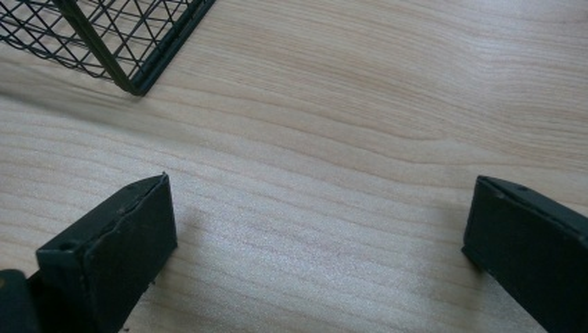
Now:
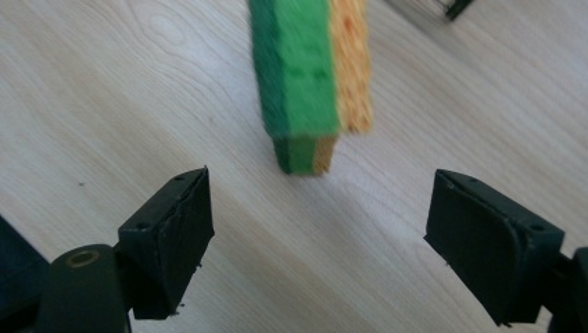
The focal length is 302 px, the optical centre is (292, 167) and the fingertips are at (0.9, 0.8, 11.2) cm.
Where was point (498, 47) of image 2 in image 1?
[235, 104]
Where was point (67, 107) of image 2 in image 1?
out of view
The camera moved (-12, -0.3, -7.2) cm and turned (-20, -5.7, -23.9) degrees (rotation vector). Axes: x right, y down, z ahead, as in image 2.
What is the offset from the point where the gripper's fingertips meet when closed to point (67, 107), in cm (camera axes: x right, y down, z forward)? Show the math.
Match in image 1: out of view, so can't triangulate
Estimated depth ≈ 16.4 cm
Right of the camera ≈ -12.4 cm
Down from the camera ≈ -3.3 cm
From the fingertips = (right, down, depth) - fingertips = (-12.4, -3.3, 16.4) - (0.9, 0.8, 11.2) = (-13.3, -4.1, 5.2) cm
Between the fingers? no
